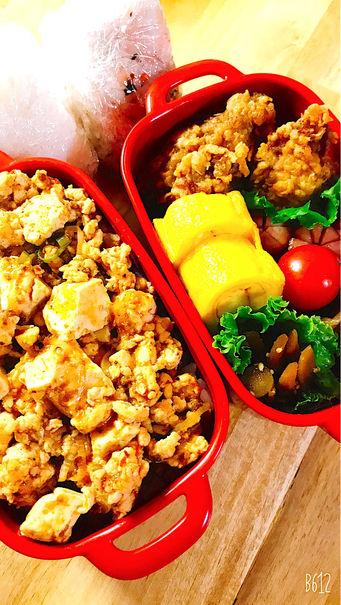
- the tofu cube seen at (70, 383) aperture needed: 2.0 centimetres
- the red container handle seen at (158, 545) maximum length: 4.7 centimetres
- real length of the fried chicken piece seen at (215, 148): 6.1 centimetres
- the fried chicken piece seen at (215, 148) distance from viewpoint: 24.0 centimetres
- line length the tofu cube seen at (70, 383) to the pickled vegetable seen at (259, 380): 7.2 centimetres
